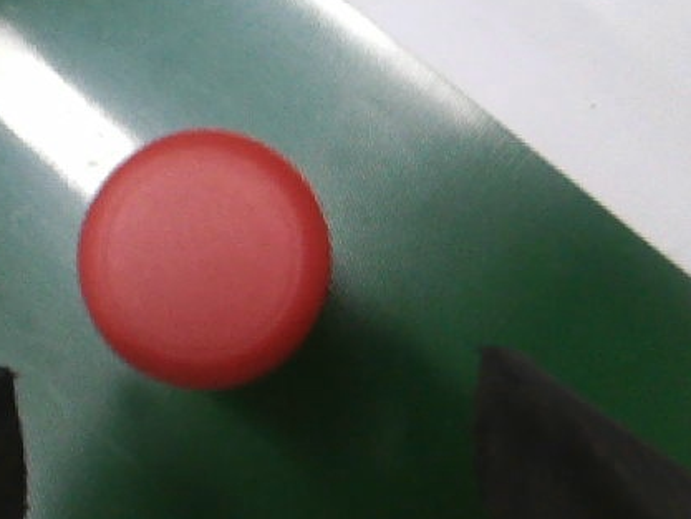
From the fingertips, how far forward (along the gripper axis) is the red button, in cm?
Answer: 0.7 cm
How do I reposition the tool tip sideways and up or down so it's aimed at the red button, in cm?
Answer: 0.8 cm left, then 2.3 cm up
